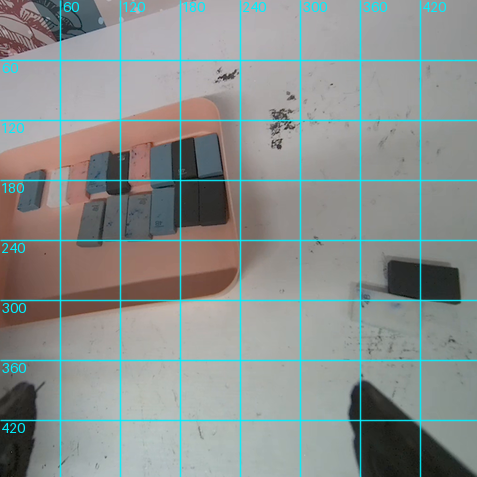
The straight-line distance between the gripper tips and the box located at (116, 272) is 0.234 m.
